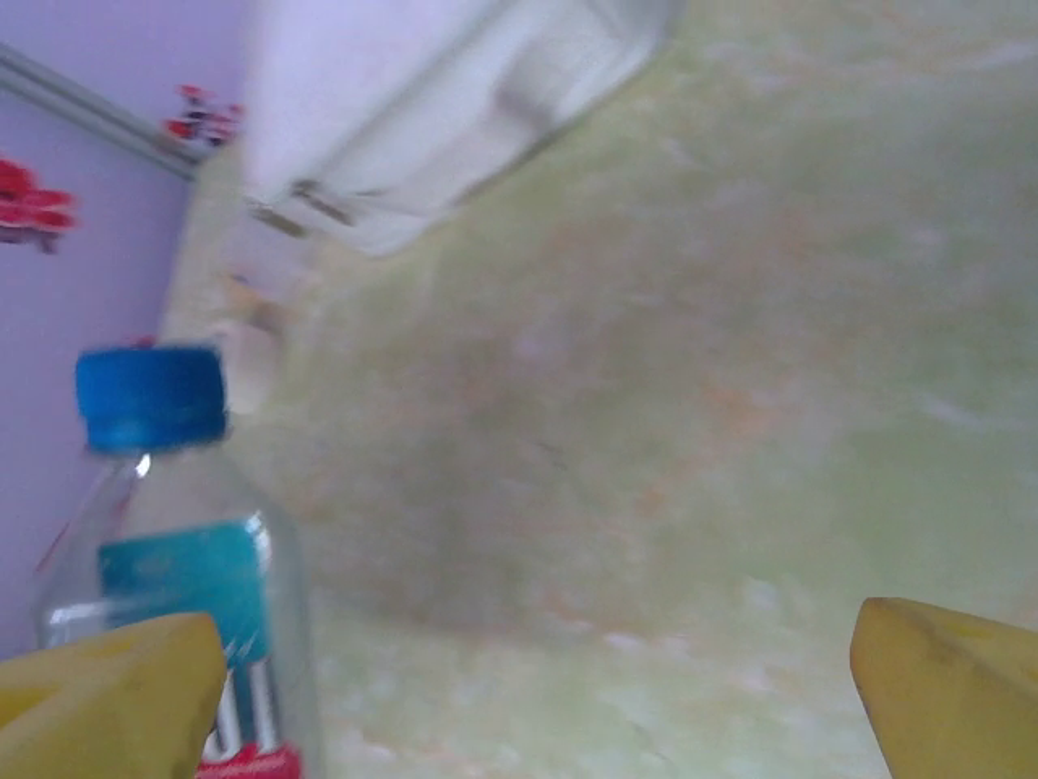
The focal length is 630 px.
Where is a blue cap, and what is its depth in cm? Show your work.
Position in the image: (146, 398)
Edge pixels: (146, 348), (155, 448)
Span in pixels = √((155 - 146)² + (448 - 348)²) = 100 px
True span ≈ 2.2 cm
Depth = focal length · true span / span in pixels = 630 · 2.2 / 100 = 13.9 cm
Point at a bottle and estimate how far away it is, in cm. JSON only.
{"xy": [174, 534], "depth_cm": 14.7}
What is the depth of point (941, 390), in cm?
20.7
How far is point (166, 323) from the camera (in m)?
0.636
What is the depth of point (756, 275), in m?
0.258
